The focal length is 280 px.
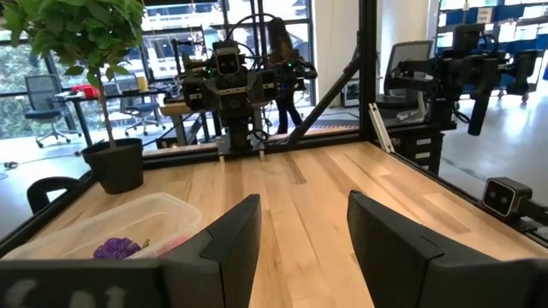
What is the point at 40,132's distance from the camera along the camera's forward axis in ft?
13.231

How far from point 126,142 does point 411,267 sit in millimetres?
735

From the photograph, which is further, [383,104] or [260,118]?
[383,104]

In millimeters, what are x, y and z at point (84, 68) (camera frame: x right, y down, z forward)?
(-377, -174, 538)

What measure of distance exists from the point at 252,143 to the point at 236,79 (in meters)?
0.245

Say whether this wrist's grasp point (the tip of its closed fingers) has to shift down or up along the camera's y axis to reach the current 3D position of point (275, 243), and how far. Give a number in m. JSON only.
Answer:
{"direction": "down", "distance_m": 0.106}

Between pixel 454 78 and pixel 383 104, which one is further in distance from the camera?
pixel 383 104

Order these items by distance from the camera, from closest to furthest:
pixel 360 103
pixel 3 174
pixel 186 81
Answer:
pixel 186 81 → pixel 360 103 → pixel 3 174

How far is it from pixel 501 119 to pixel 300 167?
4.409m

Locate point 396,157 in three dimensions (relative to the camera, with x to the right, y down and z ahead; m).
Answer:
(0.291, 0.003, 0.670)

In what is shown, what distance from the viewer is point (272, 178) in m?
0.621

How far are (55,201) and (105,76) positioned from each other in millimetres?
280

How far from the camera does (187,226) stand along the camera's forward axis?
0.294 m

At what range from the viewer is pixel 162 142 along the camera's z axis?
276.3 centimetres

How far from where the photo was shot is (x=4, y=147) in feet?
12.870

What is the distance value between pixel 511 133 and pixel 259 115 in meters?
3.710

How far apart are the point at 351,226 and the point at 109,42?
23.21 inches

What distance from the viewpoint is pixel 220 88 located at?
0.573 m

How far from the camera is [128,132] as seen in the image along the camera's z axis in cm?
367.2

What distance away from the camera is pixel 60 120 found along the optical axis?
395.5cm

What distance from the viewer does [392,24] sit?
423.6 centimetres

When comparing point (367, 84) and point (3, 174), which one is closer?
point (367, 84)

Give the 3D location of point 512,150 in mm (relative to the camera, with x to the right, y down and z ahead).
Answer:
(2355, -66, 2740)

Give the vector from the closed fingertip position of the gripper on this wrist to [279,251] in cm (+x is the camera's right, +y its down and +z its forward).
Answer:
(-0.6, 11.1, 27.4)

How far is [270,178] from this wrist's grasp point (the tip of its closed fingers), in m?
0.514

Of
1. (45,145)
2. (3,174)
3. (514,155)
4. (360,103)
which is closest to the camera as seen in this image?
(360,103)

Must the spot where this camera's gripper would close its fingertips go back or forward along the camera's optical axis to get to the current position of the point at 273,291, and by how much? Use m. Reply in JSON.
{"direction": "forward", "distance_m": 0.207}
